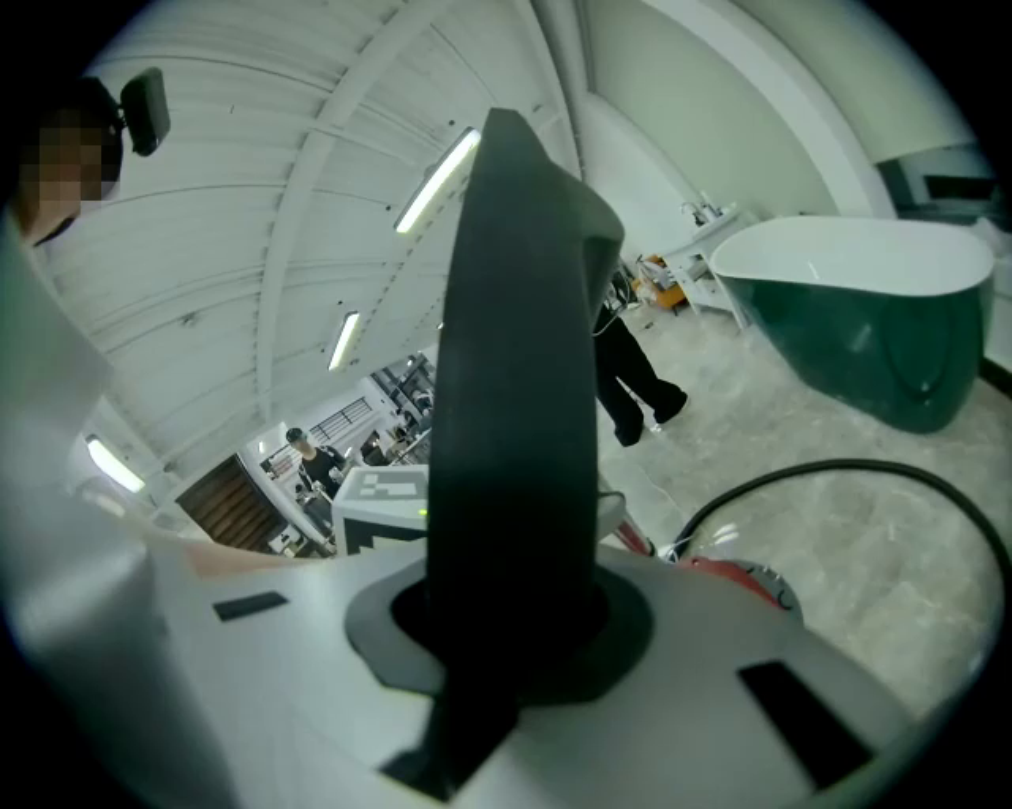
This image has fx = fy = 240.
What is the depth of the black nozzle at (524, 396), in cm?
8.2
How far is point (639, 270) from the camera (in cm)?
284.1
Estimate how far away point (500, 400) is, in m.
0.078
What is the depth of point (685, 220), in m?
1.657
